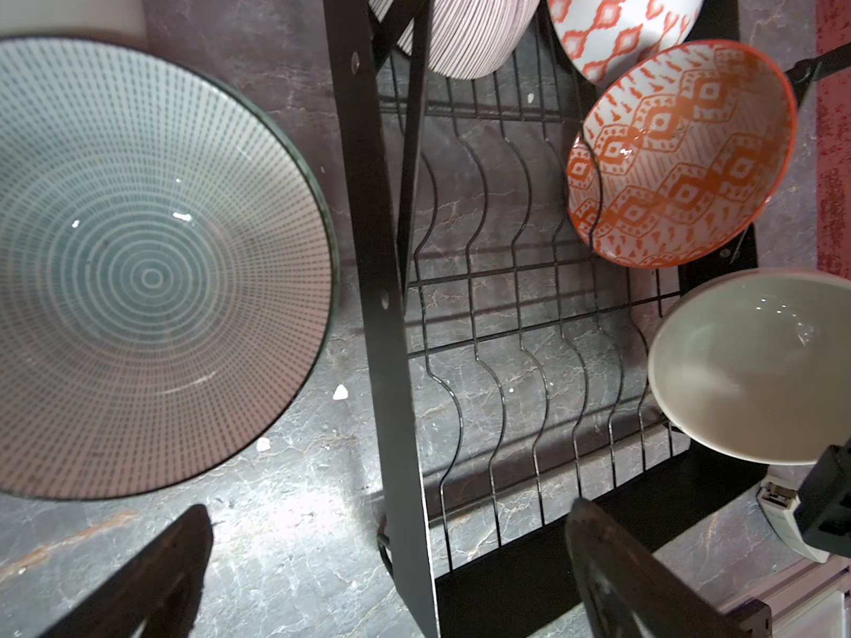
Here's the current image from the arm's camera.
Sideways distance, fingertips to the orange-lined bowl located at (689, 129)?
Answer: 19.7 cm to the right
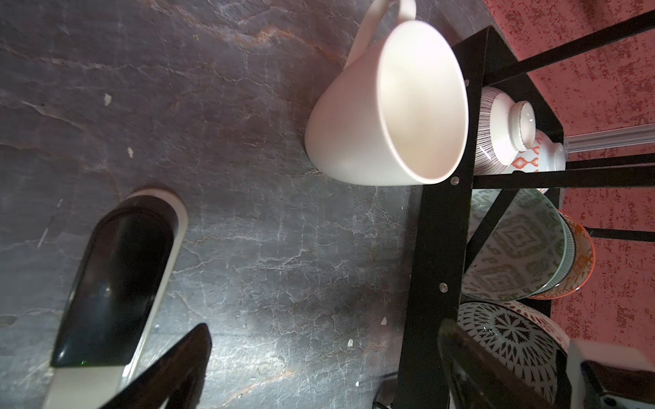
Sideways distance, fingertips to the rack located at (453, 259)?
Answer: 11.9 cm to the right
